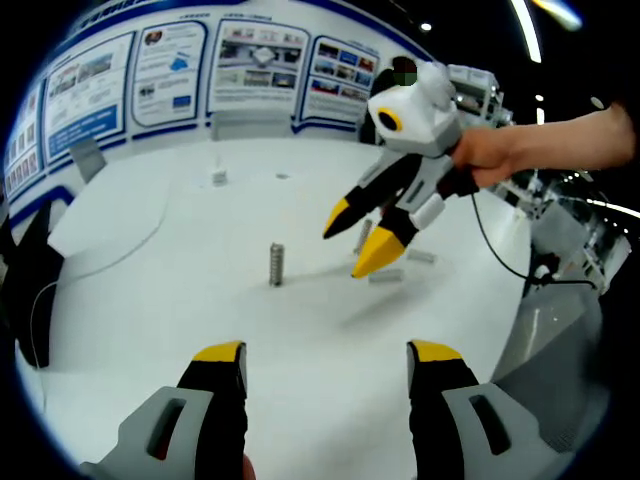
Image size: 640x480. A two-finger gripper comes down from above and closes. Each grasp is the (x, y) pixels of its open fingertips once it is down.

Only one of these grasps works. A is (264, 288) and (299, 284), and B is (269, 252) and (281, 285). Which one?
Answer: B

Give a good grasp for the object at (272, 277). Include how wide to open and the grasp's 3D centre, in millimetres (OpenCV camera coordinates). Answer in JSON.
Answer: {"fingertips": [[251, 262], [302, 272]], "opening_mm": 59, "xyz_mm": [-53, 26, 232]}

